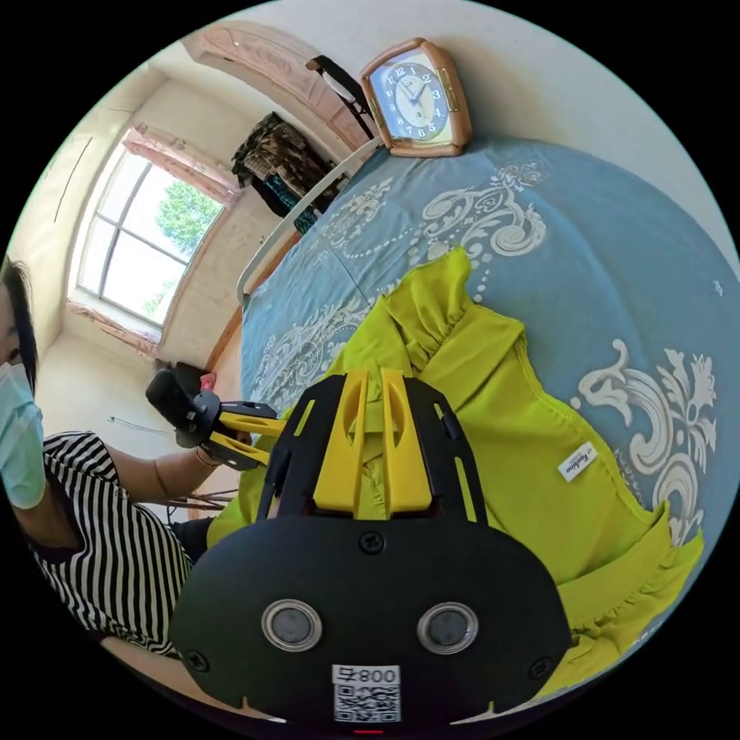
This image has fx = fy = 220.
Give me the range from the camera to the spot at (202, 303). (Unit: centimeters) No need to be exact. 239
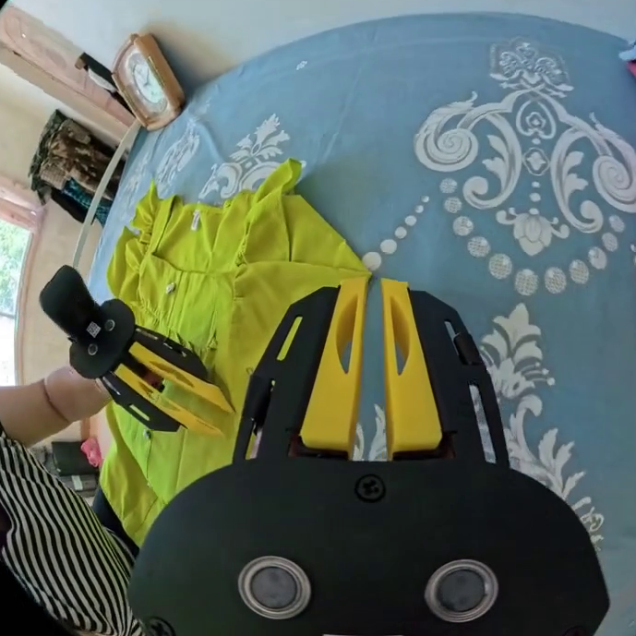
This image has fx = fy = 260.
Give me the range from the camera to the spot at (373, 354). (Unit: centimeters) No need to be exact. 21
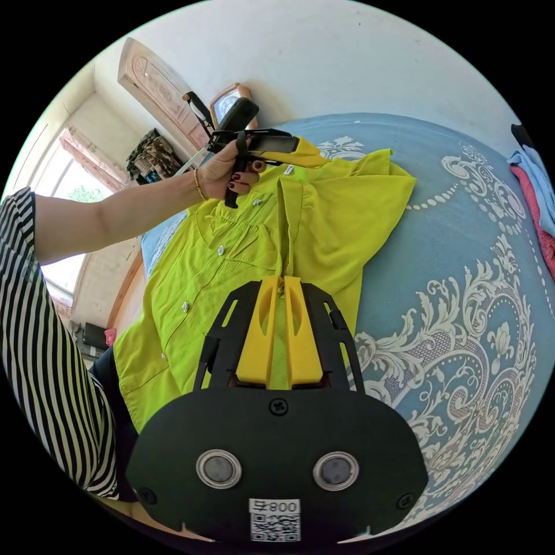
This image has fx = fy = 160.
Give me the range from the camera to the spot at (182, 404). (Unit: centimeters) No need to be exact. 4
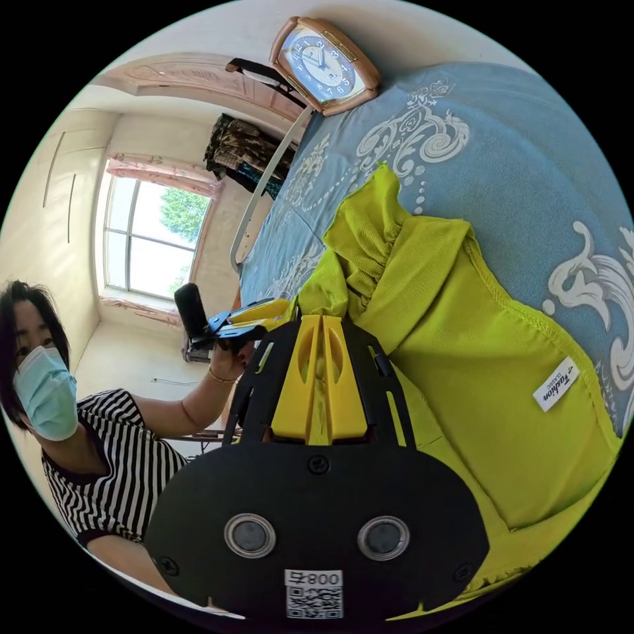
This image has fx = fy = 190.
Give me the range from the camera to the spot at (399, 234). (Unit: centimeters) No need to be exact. 14
